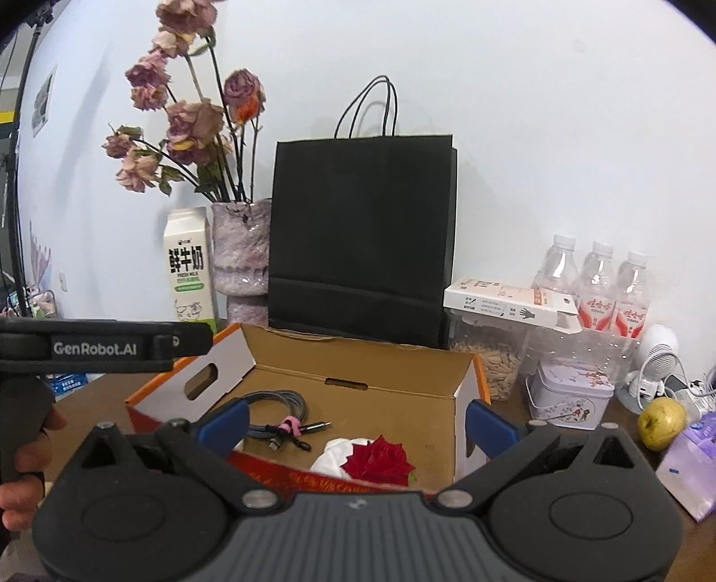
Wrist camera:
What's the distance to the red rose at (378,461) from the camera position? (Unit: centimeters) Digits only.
25.3
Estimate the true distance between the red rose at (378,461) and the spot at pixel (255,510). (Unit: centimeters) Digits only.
21.8
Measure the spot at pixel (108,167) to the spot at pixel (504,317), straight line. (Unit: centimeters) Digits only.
111.4
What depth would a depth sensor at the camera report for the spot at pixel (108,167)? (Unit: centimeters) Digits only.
72.6
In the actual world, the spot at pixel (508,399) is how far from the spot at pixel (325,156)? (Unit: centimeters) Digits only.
40.3
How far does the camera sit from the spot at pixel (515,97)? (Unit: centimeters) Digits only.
35.8
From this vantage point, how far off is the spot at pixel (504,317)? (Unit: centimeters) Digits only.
33.9
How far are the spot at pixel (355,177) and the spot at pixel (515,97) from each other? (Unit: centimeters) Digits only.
27.3
